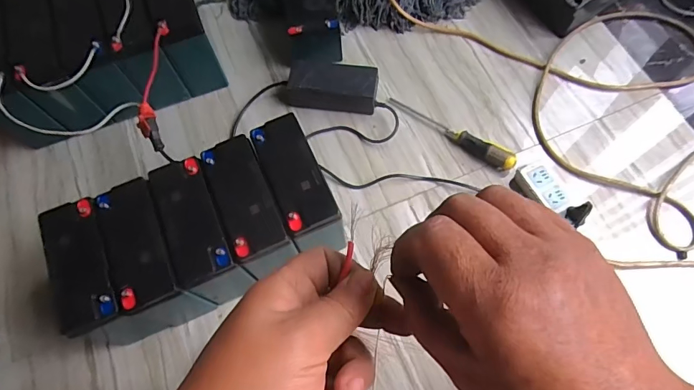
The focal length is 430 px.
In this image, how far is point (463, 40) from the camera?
903mm

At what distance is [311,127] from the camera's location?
82.5cm

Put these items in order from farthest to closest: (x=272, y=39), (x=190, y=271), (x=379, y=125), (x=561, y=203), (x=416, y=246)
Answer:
(x=272, y=39) → (x=379, y=125) → (x=561, y=203) → (x=190, y=271) → (x=416, y=246)

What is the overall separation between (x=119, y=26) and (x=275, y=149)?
382mm

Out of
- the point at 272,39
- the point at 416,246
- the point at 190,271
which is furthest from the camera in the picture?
the point at 272,39

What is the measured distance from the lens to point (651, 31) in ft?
2.883

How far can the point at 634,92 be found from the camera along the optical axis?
822 mm

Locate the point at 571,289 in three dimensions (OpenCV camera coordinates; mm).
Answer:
(86, 36, 165)

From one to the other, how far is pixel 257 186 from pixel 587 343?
1.609 feet

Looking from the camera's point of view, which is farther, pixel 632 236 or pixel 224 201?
pixel 632 236

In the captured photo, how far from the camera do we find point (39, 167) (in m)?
0.829

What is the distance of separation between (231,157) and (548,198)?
512 millimetres

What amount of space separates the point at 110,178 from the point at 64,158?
0.363 ft

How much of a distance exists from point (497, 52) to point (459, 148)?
242mm

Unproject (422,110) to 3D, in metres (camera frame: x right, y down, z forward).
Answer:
(0.147, -0.163, 0.842)

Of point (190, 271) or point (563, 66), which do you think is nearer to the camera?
point (190, 271)

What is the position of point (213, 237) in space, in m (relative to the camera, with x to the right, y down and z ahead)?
(-0.177, 0.056, 0.575)

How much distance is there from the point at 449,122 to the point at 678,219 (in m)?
0.415

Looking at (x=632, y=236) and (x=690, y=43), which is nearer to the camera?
(x=632, y=236)

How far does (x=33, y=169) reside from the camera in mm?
828

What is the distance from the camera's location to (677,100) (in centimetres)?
82.1

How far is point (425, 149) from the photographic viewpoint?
31.56 inches

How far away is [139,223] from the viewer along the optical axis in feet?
1.942
